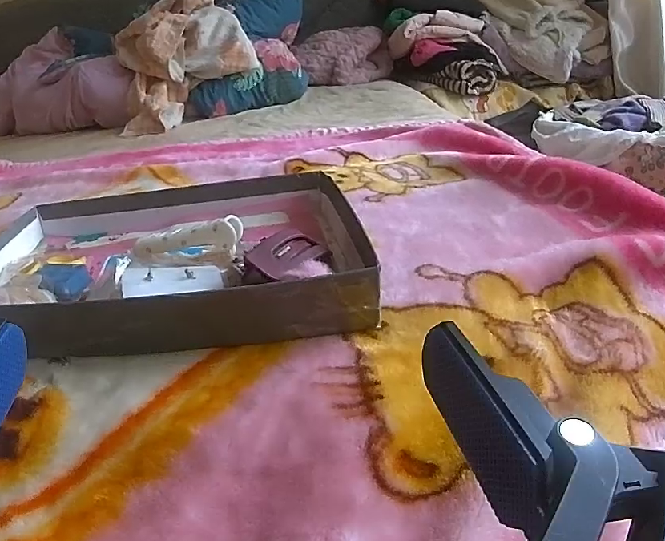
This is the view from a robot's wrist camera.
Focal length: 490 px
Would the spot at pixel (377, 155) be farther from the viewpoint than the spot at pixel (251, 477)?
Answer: yes
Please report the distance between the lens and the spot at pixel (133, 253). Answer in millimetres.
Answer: roughly 324 mm
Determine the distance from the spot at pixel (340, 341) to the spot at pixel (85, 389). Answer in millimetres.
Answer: roughly 147 mm
